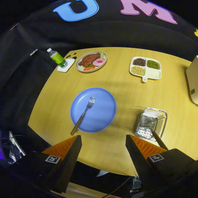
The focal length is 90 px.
Which lies at a shorter distance from the camera: the light yellow wooden table near x=118, y=90 or the point at x=80, y=83?
[A] the point at x=80, y=83
[B] the light yellow wooden table near x=118, y=90
[B]

Which lies at a shorter distance from the camera: the point at x=70, y=166 or the fork near x=83, y=114?
[A] the point at x=70, y=166
[B] the fork near x=83, y=114
[A]

Which lies at a shorter distance from the camera: the point at x=92, y=155 or the point at x=147, y=88?
[A] the point at x=147, y=88
[B] the point at x=92, y=155
[B]

Which lies at a shorter distance from the camera: the point at x=65, y=110 or the blue plate near x=102, y=115?
[A] the blue plate near x=102, y=115
[B] the point at x=65, y=110
[A]

Find out if the point at x=73, y=112 is farther than 0.7 meters from the camera
[A] Yes
[B] No
[B]

